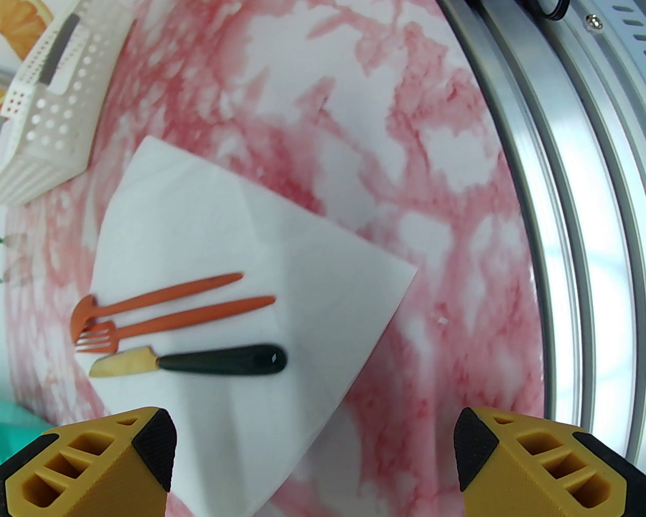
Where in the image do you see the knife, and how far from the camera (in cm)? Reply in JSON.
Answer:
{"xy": [218, 360], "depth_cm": 15.3}

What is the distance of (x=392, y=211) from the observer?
13.6 cm

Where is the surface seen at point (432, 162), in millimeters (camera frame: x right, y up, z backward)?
(44, 38, -130)

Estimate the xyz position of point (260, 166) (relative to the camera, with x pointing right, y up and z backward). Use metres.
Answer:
(-0.030, 0.044, -0.165)

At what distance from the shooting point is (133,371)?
19.1cm

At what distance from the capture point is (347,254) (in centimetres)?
14.1

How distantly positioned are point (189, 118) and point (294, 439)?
18.9 centimetres

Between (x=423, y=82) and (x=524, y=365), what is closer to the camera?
(x=524, y=365)

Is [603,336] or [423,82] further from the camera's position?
[423,82]

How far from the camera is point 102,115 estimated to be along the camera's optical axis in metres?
0.251

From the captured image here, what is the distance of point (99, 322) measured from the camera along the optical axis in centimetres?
20.7

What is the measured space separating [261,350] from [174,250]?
8.0 centimetres

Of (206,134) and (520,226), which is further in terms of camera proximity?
(206,134)

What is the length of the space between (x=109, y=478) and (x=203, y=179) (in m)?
0.156

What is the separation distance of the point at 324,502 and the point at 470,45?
22.3 centimetres

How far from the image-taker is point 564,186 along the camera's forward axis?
4.22 inches

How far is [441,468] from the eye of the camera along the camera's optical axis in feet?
0.381

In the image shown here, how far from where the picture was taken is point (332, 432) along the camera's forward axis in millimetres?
137
